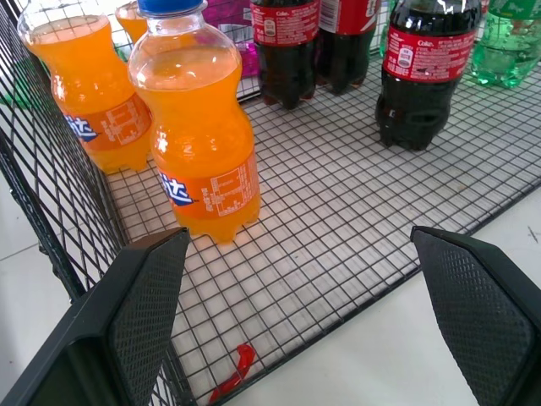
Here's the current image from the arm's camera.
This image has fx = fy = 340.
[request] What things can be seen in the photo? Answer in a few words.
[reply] Soda bottles, wire mesh rack, red chili pepper, gripper fingers
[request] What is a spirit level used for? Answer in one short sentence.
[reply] A spirit level is used to check whether a surface is level or upright.
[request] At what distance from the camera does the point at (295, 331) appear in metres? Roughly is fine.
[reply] 0.20 m or so.
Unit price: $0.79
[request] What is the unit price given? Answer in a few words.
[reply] $0.79
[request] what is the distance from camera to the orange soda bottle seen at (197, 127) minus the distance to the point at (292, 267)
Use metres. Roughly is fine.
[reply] Approximately -0.05 m.
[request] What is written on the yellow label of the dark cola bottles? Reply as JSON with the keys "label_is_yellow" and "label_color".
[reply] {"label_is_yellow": false, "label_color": "red"}
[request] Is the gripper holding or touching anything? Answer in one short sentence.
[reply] No, the gripper is open and nothing is between its fingers.
